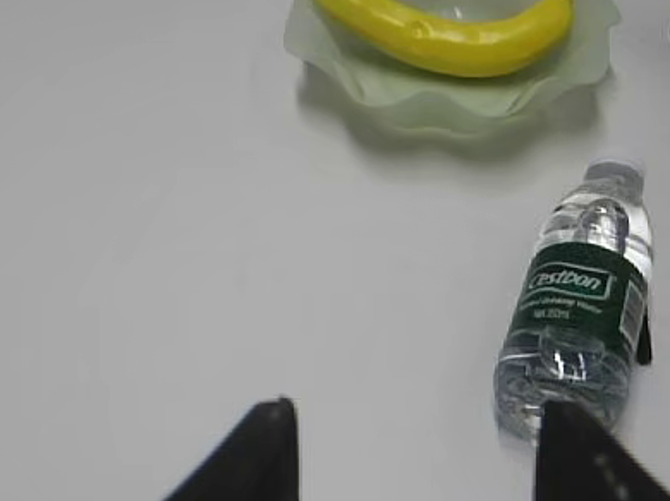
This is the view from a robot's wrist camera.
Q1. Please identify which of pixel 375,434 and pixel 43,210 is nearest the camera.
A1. Pixel 375,434

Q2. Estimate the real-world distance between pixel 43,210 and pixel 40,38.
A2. 17.2 cm

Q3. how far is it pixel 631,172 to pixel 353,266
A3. 15.8 cm

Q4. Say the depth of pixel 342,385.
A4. 41.0 cm

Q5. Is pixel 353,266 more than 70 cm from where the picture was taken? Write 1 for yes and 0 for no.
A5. 0

